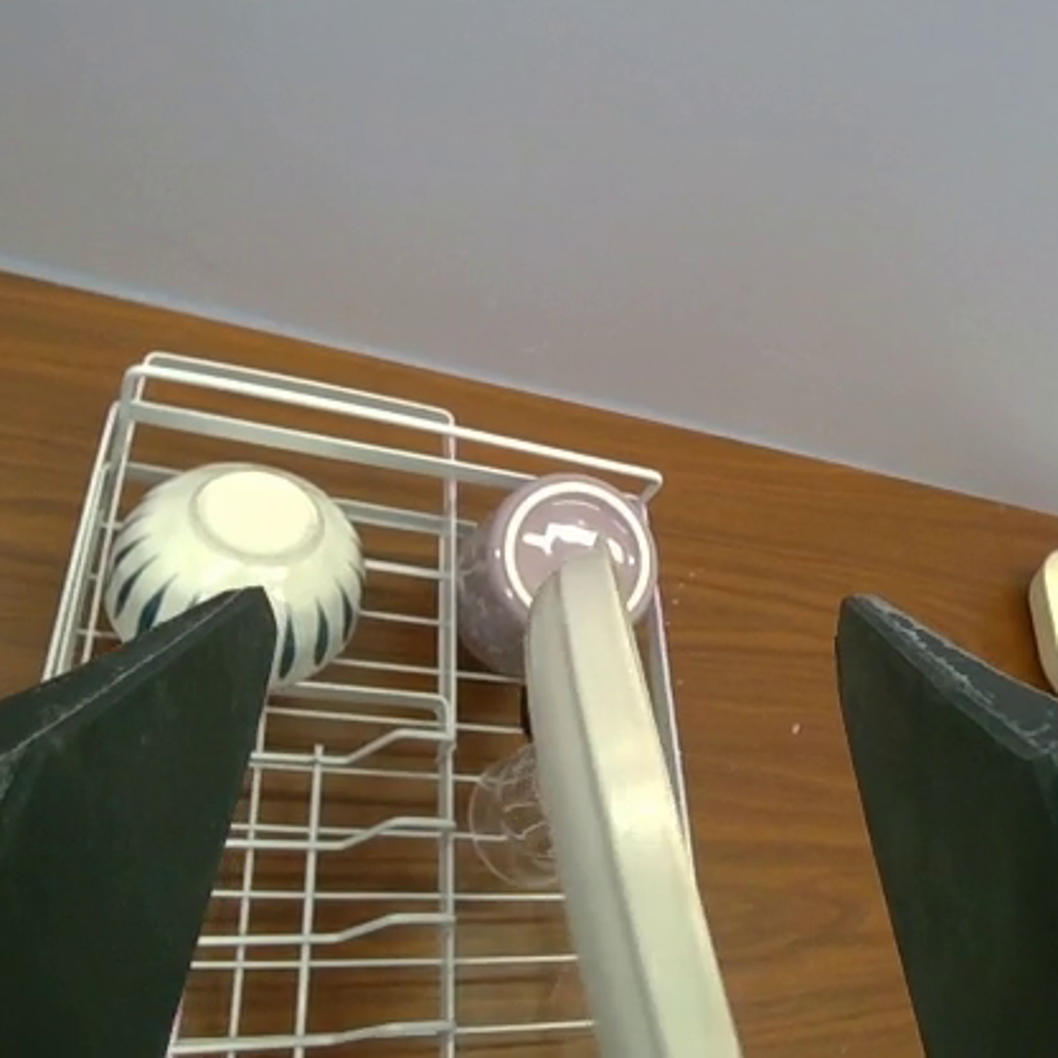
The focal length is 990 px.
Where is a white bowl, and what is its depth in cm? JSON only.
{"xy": [224, 526], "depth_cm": 41.6}
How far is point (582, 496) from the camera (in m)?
0.468
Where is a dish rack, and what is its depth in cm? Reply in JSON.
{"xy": [361, 932], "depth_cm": 41.7}
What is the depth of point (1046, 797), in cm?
8.1
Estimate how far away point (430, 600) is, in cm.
55.5
